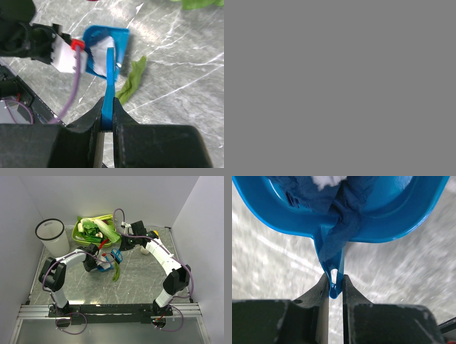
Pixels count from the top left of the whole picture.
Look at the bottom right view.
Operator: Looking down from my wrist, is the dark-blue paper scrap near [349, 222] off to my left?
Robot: nope
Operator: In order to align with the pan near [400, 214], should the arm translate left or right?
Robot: right
